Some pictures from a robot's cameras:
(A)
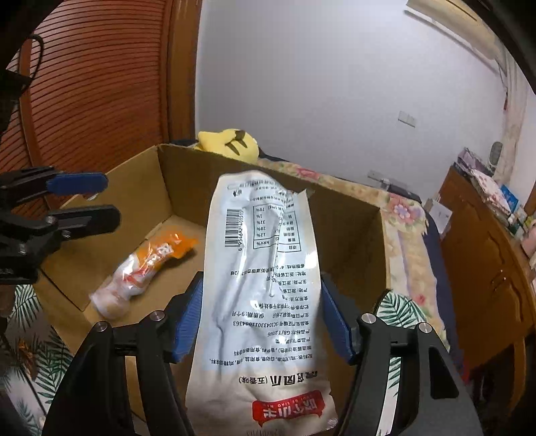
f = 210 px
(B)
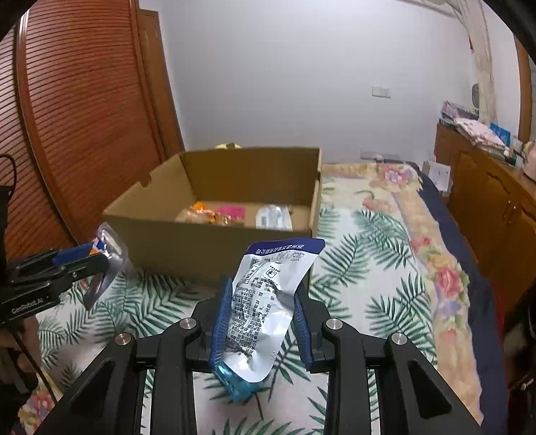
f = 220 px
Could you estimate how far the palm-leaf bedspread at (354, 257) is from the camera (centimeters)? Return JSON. {"result_cm": 31.8}
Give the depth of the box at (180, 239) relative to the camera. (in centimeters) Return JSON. {"result_cm": 24.3}
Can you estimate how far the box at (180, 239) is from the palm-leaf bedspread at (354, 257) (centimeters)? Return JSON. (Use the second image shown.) {"result_cm": 25.3}
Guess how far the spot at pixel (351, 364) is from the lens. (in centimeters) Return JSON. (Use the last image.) {"result_cm": 5.5}
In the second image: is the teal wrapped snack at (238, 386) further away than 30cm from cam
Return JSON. {"result": false}
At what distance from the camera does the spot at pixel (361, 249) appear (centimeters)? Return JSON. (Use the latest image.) {"result_cm": 33.2}
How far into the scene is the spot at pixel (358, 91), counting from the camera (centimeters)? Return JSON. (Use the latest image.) {"result_cm": 154.9}
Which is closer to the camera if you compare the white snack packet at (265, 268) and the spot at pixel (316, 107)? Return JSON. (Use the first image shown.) {"result": "white snack packet at (265, 268)"}
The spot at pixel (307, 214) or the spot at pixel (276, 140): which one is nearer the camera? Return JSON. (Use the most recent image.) {"result": "spot at pixel (307, 214)"}
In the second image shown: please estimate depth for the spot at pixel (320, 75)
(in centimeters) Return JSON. {"result_cm": 154.2}
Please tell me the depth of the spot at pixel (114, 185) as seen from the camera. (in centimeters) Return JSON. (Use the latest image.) {"result_cm": 83.5}
